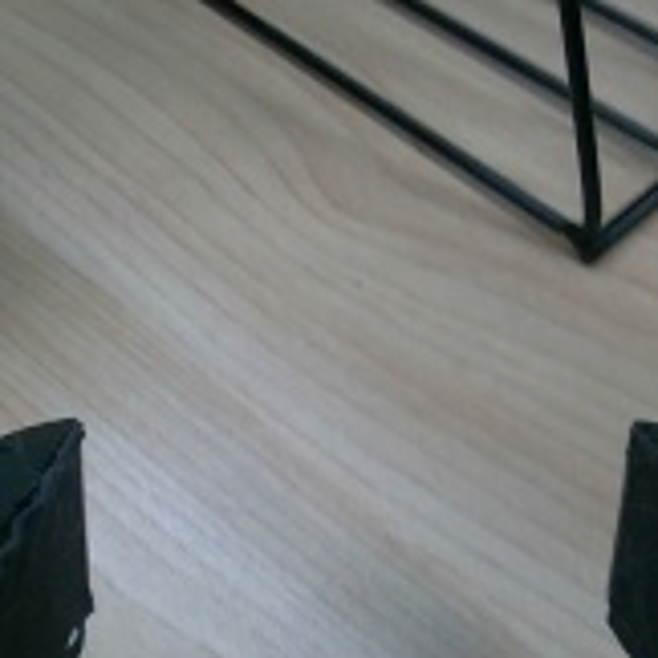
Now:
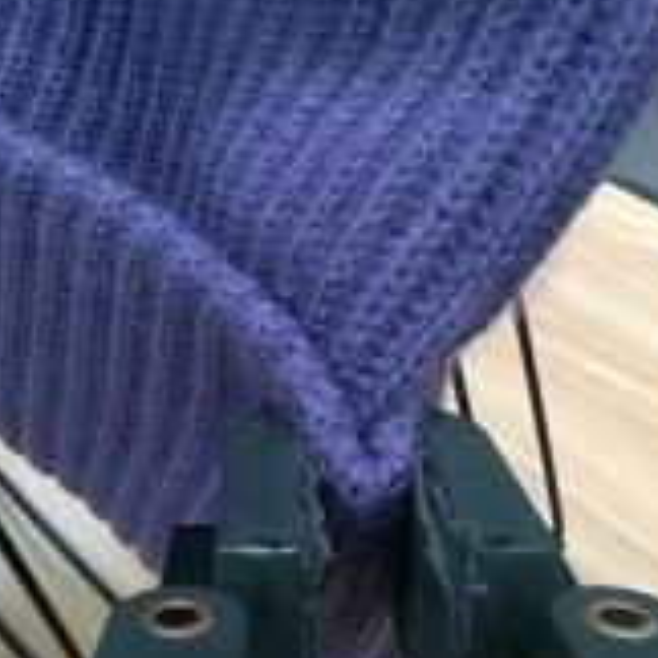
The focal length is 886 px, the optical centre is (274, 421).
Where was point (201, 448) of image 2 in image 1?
on the gripper
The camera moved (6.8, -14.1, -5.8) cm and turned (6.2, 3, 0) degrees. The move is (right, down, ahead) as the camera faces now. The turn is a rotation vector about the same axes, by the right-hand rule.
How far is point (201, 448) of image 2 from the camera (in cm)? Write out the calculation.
Same point in image 1: it moves with the camera, so can't triangulate
Estimated depth ≈ 10.4 cm
